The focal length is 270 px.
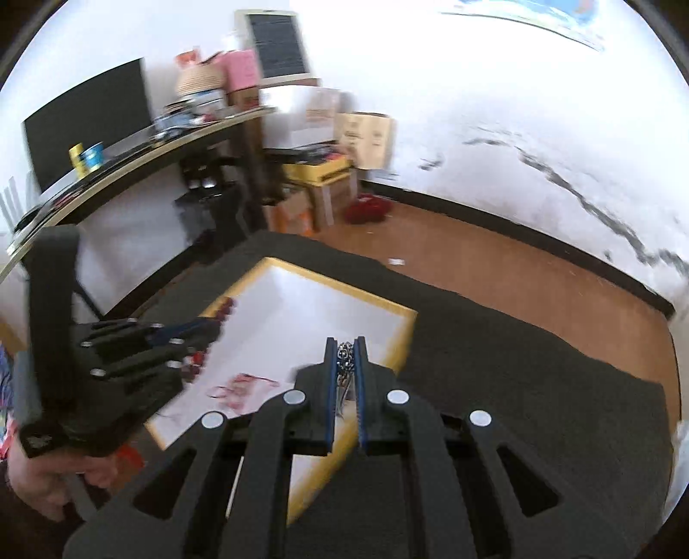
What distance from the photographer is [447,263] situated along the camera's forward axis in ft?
3.977

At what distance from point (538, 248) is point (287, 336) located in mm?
1490

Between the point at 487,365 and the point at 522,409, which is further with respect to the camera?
the point at 487,365

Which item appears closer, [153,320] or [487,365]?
[487,365]

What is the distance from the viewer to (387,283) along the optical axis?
1.653ft

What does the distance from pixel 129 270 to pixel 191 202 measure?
0.546 metres

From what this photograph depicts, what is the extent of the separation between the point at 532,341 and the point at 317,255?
0.477 m

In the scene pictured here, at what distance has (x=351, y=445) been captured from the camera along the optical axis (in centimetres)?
29.0

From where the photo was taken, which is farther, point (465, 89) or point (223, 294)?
point (465, 89)

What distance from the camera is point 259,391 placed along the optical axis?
0.350m

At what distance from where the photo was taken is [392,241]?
53.73 inches

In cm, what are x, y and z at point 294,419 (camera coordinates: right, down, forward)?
(-1.6, 4.2, 7.2)

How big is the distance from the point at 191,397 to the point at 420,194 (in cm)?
157.2

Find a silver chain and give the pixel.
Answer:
(344, 357)

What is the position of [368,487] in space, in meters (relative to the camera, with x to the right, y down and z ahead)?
(0.027, 0.249, 0.246)

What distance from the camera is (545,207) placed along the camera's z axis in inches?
42.52

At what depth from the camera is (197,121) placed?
0.808 m

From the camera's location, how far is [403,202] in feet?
5.409
